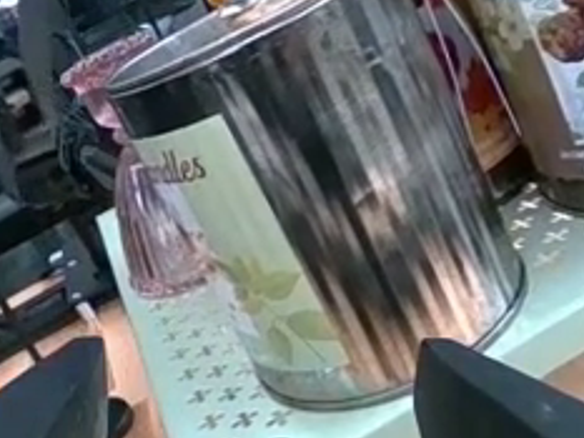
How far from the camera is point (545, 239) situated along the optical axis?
0.761 feet

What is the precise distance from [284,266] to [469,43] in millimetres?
89

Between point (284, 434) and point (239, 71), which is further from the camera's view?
point (284, 434)

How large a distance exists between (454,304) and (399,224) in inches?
0.99

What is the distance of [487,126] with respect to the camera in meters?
0.245

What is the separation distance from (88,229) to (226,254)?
0.598 m

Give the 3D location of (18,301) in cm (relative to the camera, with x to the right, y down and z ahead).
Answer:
(-29.9, 9.0, 85.5)

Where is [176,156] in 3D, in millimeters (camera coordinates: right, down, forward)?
(-26, -14, 179)

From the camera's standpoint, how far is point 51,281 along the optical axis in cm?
86.1

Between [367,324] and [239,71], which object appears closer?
[239,71]

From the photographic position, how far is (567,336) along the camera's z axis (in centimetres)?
20.0

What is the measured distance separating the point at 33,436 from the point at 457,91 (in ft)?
0.613

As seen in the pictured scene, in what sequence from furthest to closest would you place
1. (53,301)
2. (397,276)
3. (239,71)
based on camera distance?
(53,301) → (397,276) → (239,71)

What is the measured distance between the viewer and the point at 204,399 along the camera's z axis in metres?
0.233

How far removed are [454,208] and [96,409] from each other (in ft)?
0.392

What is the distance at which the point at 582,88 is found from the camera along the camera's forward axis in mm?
207

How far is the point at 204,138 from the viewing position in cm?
17.4

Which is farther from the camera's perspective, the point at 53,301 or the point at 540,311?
the point at 53,301

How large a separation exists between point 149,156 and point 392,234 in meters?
0.058

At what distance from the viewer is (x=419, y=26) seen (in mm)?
190

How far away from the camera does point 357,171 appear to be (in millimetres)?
178

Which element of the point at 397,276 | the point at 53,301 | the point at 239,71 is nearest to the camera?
the point at 239,71

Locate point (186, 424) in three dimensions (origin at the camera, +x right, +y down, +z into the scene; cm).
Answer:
(-3.0, 5.8, 22.5)
